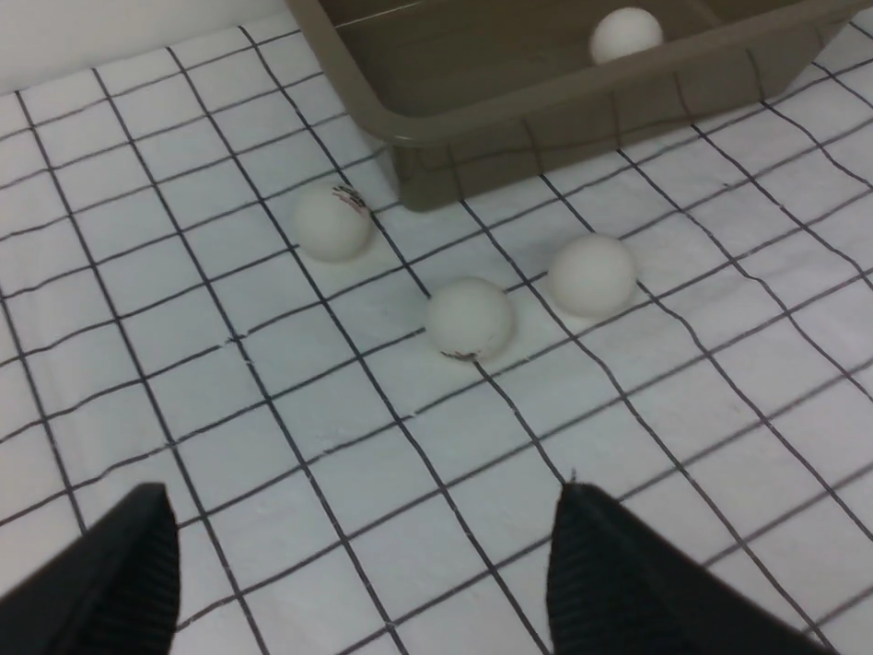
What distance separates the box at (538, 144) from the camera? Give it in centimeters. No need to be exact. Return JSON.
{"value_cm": 43}

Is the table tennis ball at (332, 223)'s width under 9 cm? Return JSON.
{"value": true}

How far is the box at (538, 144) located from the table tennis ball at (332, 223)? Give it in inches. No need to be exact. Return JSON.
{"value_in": 5}

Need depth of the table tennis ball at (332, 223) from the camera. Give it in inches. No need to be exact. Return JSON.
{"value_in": 16}

